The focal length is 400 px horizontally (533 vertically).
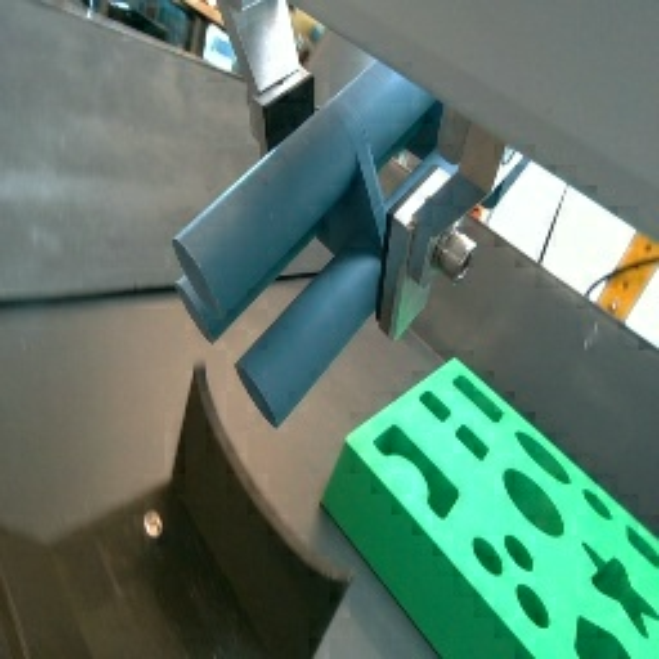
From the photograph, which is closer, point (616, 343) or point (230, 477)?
point (230, 477)

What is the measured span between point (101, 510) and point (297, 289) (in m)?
0.340

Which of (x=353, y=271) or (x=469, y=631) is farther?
(x=469, y=631)

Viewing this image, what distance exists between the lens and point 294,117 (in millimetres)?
137

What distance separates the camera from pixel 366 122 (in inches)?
4.54

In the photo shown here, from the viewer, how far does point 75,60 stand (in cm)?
36.7

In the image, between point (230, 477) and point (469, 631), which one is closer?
point (230, 477)

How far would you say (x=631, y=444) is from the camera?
45.5 cm

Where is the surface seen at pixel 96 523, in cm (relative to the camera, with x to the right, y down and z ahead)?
(-12.3, 7.9, 21.7)

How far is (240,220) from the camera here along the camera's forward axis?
10.0 cm

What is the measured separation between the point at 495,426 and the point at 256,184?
0.352 metres

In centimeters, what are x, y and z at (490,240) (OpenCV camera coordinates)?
(22.8, -9.0, 54.0)

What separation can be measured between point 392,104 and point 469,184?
0.032m

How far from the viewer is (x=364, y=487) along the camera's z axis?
276 mm

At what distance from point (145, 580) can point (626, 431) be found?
509 millimetres

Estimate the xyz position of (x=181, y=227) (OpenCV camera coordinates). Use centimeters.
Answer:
(-14.8, -8.1, 42.3)

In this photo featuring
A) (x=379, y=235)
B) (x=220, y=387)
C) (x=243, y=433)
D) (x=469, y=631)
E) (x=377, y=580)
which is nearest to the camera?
(x=379, y=235)

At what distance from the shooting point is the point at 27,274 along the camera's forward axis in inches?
12.25

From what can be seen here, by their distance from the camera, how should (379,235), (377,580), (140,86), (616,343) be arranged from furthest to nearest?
(616,343)
(140,86)
(377,580)
(379,235)

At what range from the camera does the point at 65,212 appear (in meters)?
0.340

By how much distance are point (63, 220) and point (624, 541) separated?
1.702 ft

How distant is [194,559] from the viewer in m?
0.225

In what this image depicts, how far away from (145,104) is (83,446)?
0.936 ft
